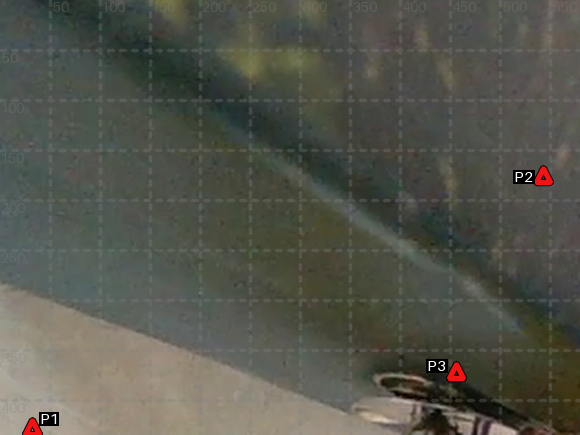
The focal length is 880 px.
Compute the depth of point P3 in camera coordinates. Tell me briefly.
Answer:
Point P3 appears at a camera distance of 7.1 cm.
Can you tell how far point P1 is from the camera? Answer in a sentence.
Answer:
From the viewpoint of this photo, point P1 is 10.6 cm away.
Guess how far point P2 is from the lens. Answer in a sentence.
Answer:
Judging by eye, point P2 is 4.8 cm from the camera.
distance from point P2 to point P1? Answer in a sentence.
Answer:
Point P1 lies at a distance from point P2 of about 7.7 cm.
